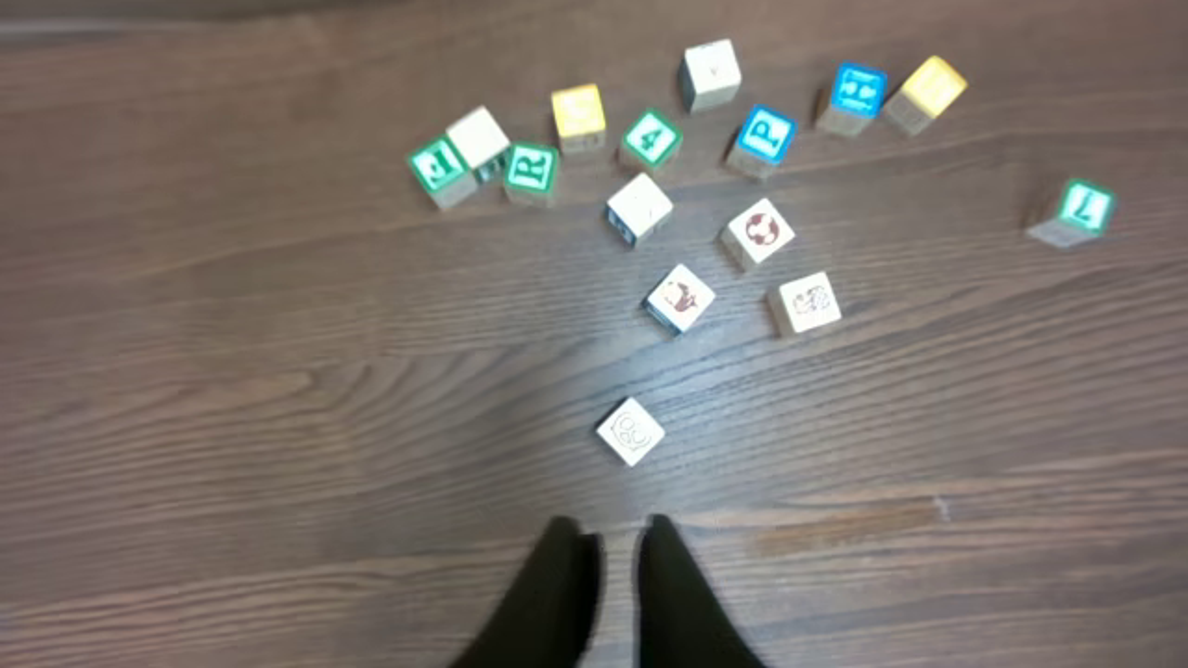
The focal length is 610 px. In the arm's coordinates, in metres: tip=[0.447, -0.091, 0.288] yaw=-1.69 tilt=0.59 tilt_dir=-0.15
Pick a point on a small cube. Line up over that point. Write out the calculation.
Small cube: at (628, 429)
Going straight down, the gripper lands at: (584, 451)
Offset right in the image ≈ 0.025 m
Offset up in the image ≈ 0.015 m
Image right, in the arm's axes = (cos(yaw), sin(yaw)) = (cos(-1.69), sin(-1.69)) = (-0.119, -0.993)
Image up, in the arm's axes = (-sin(yaw), cos(yaw)) = (0.993, -0.119)
Move = offset right × image right + offset up × image up = 0.025 × (-0.119, -0.993) + 0.015 × (0.993, -0.119) = (0.012, -0.027) m
Target = tip + move = (0.447, -0.091) + (0.012, -0.027) = (0.459, -0.118) m
Distance to move = √(0.012² + (-0.027)²) = 0.030 m
Lined up already (within 0.02 m)? 0.030 ≥ 0.02, so no
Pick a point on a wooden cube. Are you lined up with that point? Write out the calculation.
Wooden cube: at (756, 154)
Going straight down, the gripper lands at: (584, 451)
Offset right in the image ≈ 0.106 m
Offset up in the image ≈ 0.185 m
Image right, in the arm's axes = (cos(yaw), sin(yaw)) = (cos(-1.69), sin(-1.69)) = (-0.119, -0.993)
Image up, in the arm's axes = (-sin(yaw), cos(yaw)) = (0.993, -0.119)
Move = offset right × image right + offset up × image up = 0.106 × (-0.119, -0.993) + 0.185 × (0.993, -0.119) = (0.171, -0.127) m
Target = tip + move = (0.447, -0.091) + (0.171, -0.127) = (0.618, -0.218) m
Distance to move = √(0.171² + (-0.127)²) = 0.213 m
Lined up (within 0.02 m)? 0.213 ≥ 0.02, so no
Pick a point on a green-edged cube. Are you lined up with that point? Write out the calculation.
Green-edged cube: at (533, 164)
Going straight down, the gripper lands at: (584, 451)
Offset right in the image ≈ -0.033 m
Offset up in the image ≈ 0.177 m
Image right, in the arm's axes = (cos(yaw), sin(yaw)) = (cos(-1.69), sin(-1.69)) = (-0.119, -0.993)
Image up, in the arm's axes = (-sin(yaw), cos(yaw)) = (0.993, -0.119)
Move = offset right × image right + offset up × image up = -0.033 × (-0.119, -0.993) + 0.177 × (0.993, -0.119) = (0.180, 0.012) m
Target = tip + move = (0.447, -0.091) + (0.180, 0.012) = (0.627, -0.079) m
Distance to move = √(0.180² + 0.012²) = 0.180 m
Lined up (within 0.02 m)? 0.180 ≥ 0.02, so no
